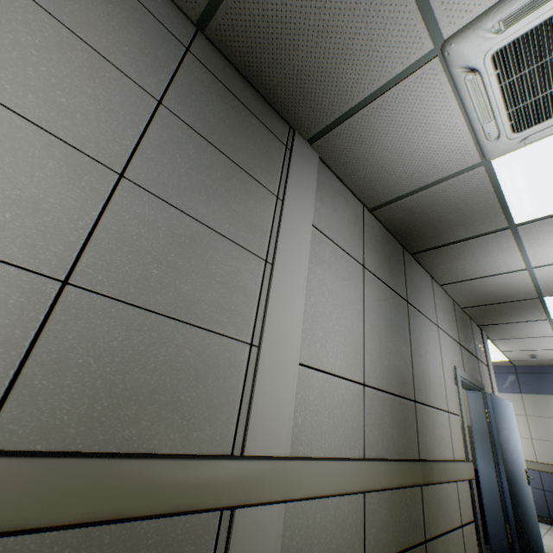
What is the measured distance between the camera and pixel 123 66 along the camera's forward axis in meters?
1.25

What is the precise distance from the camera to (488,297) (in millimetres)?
4129

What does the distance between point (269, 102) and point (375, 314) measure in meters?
1.88

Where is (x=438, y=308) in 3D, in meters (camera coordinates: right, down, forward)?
(2.21, 0.44, 3.76)

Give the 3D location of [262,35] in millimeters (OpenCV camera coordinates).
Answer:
(-84, -1415, 1626)

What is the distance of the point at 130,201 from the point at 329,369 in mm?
1471

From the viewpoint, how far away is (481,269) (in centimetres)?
348

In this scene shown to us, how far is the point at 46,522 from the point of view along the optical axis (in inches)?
28.8

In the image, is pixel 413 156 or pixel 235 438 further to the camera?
pixel 413 156

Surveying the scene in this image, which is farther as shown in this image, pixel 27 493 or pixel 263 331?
pixel 263 331

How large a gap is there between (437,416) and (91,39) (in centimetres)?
388

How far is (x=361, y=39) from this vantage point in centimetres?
158

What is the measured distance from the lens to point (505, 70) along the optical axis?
1.57 metres

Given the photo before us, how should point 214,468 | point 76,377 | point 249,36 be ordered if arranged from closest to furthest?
point 76,377 → point 214,468 → point 249,36

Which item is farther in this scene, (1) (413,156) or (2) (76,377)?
(1) (413,156)

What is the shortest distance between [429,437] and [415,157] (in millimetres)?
2530

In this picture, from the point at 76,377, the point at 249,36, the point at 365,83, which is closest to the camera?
the point at 76,377

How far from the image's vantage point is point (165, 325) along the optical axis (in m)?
1.12

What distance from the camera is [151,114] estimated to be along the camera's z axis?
129 cm

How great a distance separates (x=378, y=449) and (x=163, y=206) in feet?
6.98

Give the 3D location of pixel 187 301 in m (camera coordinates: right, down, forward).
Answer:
(-0.39, 0.11, 1.21)

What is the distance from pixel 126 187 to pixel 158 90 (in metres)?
0.59

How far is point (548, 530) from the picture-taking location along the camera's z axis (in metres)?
5.46
